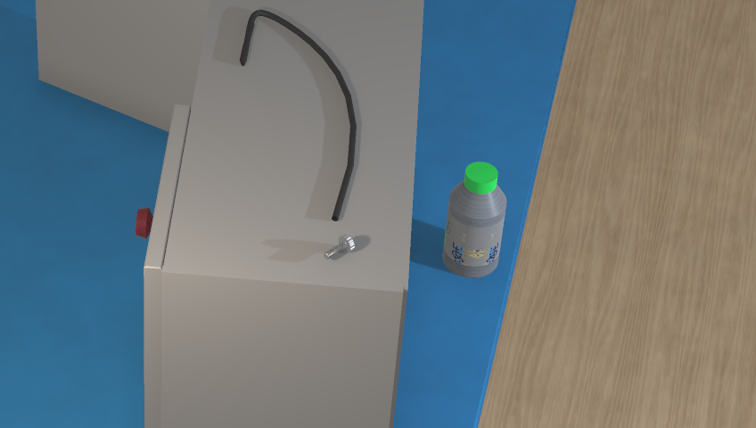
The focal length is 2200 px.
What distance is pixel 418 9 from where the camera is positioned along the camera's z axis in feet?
6.531

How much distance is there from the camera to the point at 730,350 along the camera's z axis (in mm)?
3198

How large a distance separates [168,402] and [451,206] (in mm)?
359

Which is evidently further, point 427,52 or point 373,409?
point 427,52

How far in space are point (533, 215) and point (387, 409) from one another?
160.7cm

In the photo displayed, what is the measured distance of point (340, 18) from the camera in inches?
77.67

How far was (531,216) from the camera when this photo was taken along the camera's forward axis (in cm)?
338.6

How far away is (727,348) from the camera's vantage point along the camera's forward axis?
3.202 metres

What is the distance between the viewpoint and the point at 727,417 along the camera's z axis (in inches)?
121.99

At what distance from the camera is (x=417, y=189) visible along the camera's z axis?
215.1 cm

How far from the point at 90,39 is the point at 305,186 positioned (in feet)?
1.472

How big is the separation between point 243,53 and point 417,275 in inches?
11.36

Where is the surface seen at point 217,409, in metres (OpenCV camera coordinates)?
(-0.133, 0.161, 1.816)

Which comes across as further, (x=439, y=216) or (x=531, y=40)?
(x=531, y=40)

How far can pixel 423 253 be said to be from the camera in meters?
2.083

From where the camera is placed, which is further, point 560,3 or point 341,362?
point 560,3

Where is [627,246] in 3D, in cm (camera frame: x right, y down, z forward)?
(37.9, 4.9, 335.0)
